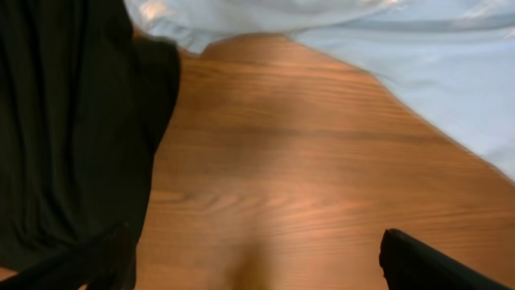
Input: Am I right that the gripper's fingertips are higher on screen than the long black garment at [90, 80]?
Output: nope
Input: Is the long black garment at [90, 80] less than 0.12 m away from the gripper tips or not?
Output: nope
